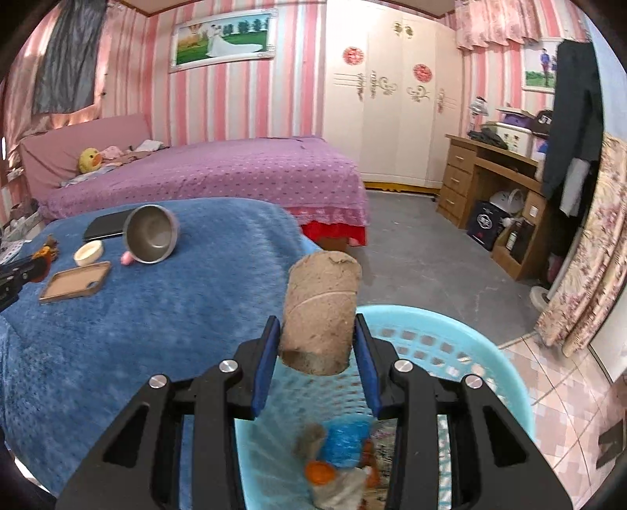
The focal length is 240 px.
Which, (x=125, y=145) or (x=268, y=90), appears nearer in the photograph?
(x=125, y=145)

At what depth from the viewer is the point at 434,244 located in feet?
4.868

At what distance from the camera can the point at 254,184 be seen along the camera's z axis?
3.160ft

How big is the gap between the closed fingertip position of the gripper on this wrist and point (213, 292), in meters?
0.159

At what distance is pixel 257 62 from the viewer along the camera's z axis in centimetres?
209.4

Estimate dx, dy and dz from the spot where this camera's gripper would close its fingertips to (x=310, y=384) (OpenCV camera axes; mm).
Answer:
(-5, 104, 112)

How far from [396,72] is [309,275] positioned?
264.9 centimetres

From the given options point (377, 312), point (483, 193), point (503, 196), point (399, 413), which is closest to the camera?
point (399, 413)

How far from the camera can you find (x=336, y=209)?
103.8 cm

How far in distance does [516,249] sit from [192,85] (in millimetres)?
3603

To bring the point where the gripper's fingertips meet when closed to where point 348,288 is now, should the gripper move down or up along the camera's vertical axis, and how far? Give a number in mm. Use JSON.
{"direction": "up", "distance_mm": 22}

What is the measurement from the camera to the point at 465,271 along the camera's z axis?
1.212 m

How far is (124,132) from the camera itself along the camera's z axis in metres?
1.807

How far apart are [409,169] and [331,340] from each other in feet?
8.761

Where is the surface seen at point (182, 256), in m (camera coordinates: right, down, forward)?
(-0.177, -0.002, 0.290)

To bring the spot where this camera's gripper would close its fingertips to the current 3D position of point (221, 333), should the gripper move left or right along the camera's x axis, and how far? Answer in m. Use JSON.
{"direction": "left", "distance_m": 0.086}

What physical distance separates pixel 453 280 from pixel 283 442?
48.07 inches

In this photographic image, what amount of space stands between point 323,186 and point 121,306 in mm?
898

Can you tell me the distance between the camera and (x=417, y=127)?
2115mm

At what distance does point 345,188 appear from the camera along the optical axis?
39.27 inches

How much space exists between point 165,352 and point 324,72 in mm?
2454

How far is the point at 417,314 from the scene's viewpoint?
0.230 metres

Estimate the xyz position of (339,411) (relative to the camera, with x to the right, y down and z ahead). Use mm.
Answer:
(37, 226, 304)

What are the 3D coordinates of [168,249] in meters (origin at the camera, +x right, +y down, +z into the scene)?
(-0.194, -0.011, 0.281)

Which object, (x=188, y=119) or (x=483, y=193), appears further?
(x=188, y=119)

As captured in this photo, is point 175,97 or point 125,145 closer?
point 125,145

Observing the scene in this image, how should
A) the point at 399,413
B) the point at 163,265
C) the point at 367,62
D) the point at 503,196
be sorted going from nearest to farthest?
the point at 399,413 < the point at 163,265 < the point at 503,196 < the point at 367,62
